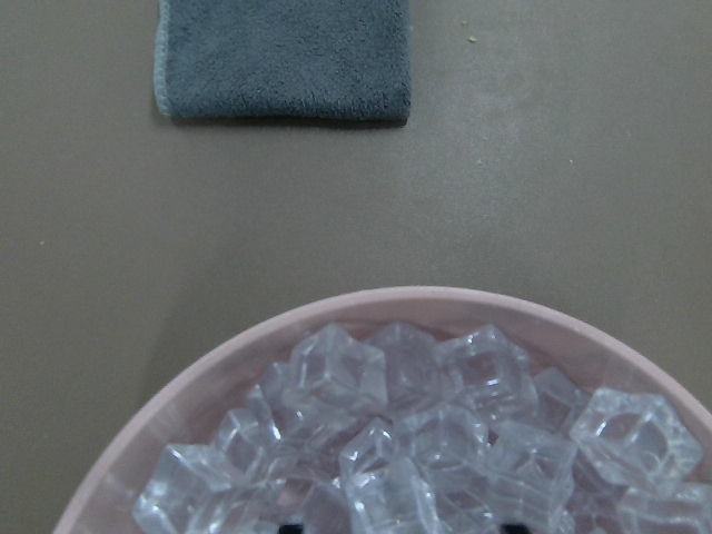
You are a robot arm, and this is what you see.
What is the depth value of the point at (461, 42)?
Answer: About 27.1 centimeters.
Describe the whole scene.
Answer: A round pink bowl full of clear, ice-like plastic or glass pieces sits on a plain grey-brown surface, partly cut off by the bottom of the photo. A folded grey-blue cloth lies beyond it at the top. A few tiny specks are scattered on the surface.
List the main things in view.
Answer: Folded cloth, pink bowl, clear ice-like cubes
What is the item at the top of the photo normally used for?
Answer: It is normally used for wiping and drying surfaces.
